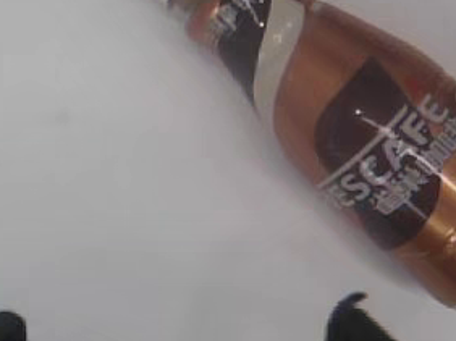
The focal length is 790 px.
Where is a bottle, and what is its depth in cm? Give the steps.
Pixel: (390, 139)
Edge pixels: (295, 164), (404, 43)
Size in the image = √((404 − 295)² + (164 − 43)²) = 163 px
Actual size ≈ 5.2 cm
Distance from the camera = focal length × actual size ÷ size in the image = 790 × 5.2 ÷ 163 = 25.2 cm
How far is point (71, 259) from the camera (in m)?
0.293
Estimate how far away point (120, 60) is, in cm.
29.3
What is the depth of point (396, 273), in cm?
29.6
